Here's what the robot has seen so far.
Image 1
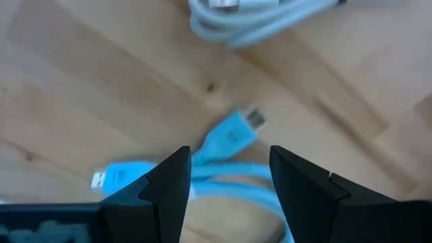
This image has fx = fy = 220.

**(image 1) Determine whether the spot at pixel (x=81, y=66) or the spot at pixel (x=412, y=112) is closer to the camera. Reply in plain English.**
The spot at pixel (x=81, y=66), I think.

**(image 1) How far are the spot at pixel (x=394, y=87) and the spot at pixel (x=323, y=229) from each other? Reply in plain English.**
They're about 11.1 cm apart.

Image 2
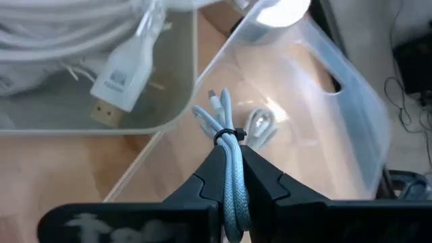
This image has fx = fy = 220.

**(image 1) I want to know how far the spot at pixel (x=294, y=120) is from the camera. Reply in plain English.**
Approximately 13.6 cm.

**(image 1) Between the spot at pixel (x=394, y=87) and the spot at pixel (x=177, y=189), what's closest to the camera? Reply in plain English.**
I'd say the spot at pixel (x=177, y=189).

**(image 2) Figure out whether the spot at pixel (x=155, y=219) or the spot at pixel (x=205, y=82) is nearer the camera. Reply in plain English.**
It looks like the spot at pixel (x=155, y=219) is nearer.

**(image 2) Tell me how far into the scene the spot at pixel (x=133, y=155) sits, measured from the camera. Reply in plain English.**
I'd say 16.2 cm.

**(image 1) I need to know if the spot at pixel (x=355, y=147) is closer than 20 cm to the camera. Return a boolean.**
True

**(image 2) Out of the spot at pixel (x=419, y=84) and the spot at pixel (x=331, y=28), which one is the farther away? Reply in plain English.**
The spot at pixel (x=419, y=84) sits farther back.

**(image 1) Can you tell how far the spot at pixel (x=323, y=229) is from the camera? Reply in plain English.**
About 6.5 cm from the camera.

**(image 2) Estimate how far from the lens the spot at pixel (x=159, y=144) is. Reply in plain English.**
Approximately 17.2 cm.

